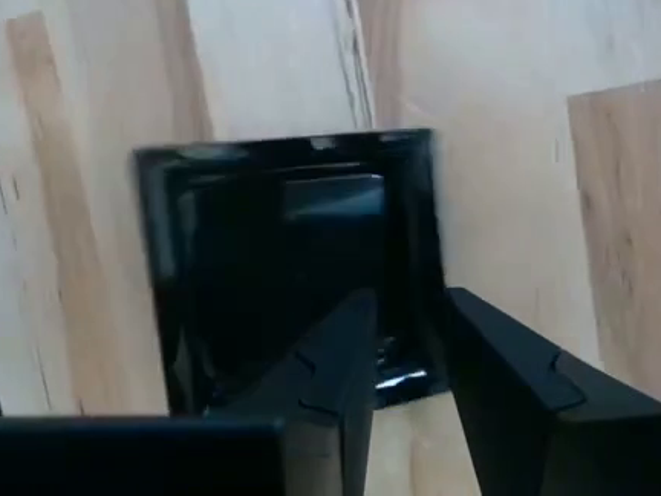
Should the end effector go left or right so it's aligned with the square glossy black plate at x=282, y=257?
I'm going with left.
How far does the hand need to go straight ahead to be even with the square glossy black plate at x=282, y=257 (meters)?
Approximately 0.007 meters.
